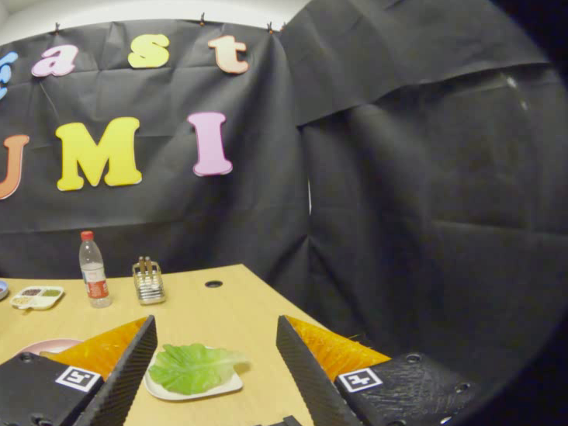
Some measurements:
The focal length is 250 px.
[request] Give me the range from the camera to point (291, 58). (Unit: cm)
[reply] 105.3 cm
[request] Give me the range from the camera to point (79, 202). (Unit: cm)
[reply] 70.4 cm
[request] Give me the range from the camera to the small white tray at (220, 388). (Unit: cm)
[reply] 25.2 cm
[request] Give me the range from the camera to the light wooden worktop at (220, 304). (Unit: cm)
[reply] 56.7 cm
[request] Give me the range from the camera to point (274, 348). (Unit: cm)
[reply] 38.1 cm
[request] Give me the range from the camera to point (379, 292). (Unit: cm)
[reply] 81.4 cm
